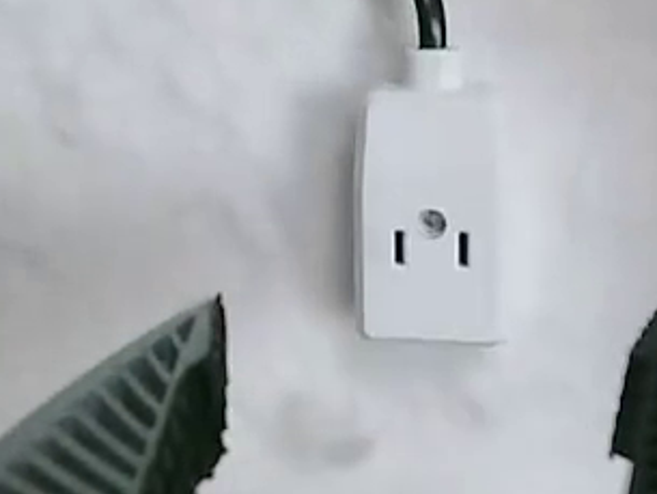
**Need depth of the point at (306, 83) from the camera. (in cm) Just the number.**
18.6

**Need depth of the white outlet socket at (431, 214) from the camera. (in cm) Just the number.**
18.4

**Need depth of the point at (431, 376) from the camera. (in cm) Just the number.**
20.5

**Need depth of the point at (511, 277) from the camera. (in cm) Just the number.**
19.6

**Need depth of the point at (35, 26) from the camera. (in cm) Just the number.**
18.7

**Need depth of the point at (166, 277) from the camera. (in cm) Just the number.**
20.0

